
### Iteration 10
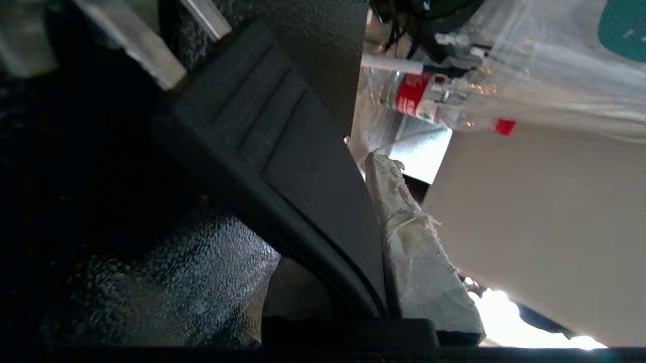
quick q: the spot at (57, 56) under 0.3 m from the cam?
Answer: Yes
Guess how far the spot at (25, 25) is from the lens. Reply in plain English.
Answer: The spot at (25, 25) appears at a camera distance of 0.112 m.

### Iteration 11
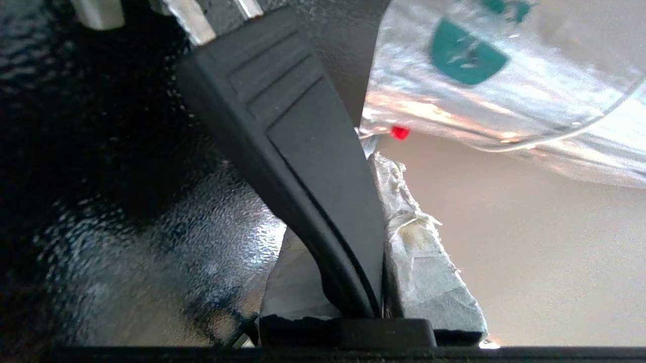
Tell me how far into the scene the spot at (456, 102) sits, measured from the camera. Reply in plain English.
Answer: The estimated depth of the spot at (456, 102) from the camera is 0.385 m.
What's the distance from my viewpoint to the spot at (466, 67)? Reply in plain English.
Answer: The camera is separated from the spot at (466, 67) by 0.363 m.
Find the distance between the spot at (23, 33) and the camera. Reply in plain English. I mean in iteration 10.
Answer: The camera is separated from the spot at (23, 33) by 0.112 m.

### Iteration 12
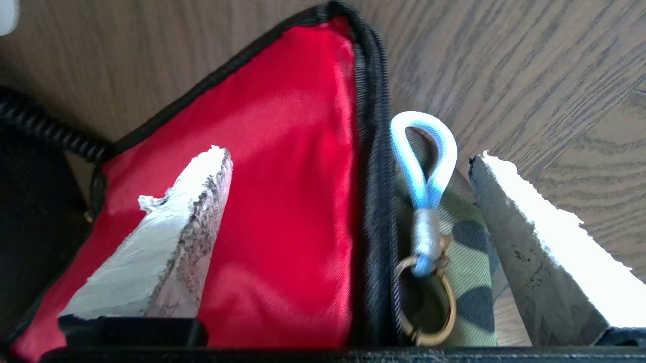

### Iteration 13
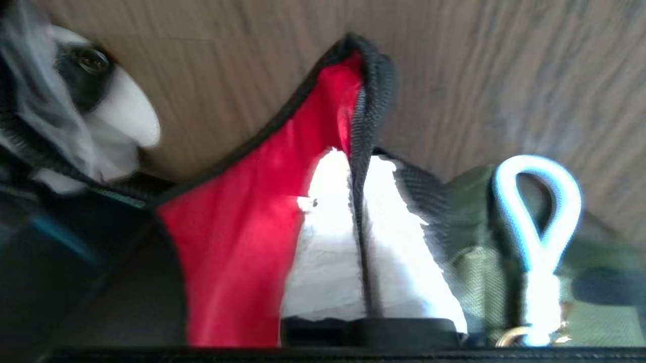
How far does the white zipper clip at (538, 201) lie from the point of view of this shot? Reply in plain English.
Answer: In this image, the depth of the white zipper clip at (538, 201) is roughly 0.194 m.
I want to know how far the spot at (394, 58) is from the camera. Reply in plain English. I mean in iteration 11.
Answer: By my estimate, the spot at (394, 58) is 0.364 m from the camera.
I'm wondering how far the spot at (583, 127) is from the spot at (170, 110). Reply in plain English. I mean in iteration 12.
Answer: The spot at (583, 127) lies at a distance from the spot at (170, 110) of about 0.267 m.
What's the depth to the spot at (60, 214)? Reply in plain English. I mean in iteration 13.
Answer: The spot at (60, 214) has a depth from the camera of 0.335 m.
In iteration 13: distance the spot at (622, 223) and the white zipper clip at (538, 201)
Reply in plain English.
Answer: Straight-line distance, the spot at (622, 223) to the white zipper clip at (538, 201): 0.044 m.
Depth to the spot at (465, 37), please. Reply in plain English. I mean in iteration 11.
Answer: The distance between the lens and the spot at (465, 37) is 0.349 m.
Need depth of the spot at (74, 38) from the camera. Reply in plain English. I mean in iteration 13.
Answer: In camera coordinates, the spot at (74, 38) has a depth of 0.252 m.
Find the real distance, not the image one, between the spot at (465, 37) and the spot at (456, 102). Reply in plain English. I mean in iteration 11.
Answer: distance from the spot at (465, 37) to the spot at (456, 102) is roughly 0.071 m
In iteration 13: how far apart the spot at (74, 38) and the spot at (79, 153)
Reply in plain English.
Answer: Between the spot at (74, 38) and the spot at (79, 153), the distance is 0.102 m.
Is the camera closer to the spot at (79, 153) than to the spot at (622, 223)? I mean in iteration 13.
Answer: No
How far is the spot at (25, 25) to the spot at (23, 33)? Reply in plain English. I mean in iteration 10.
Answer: Measured in 3D, the distance from the spot at (25, 25) to the spot at (23, 33) is 0.003 m.
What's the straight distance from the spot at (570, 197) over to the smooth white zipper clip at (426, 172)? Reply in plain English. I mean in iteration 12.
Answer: In the real scene, the spot at (570, 197) and the smooth white zipper clip at (426, 172) are separated by 0.089 m, point to point.
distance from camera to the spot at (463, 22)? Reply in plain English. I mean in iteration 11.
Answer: The distance between the lens and the spot at (463, 22) is 0.345 m.
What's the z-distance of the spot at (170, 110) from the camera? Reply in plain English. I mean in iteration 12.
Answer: From where the picture was taken, the spot at (170, 110) is about 0.248 m away.
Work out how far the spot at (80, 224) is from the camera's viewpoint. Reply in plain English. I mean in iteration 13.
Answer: The z-distance from the camera to the spot at (80, 224) is 0.330 m.
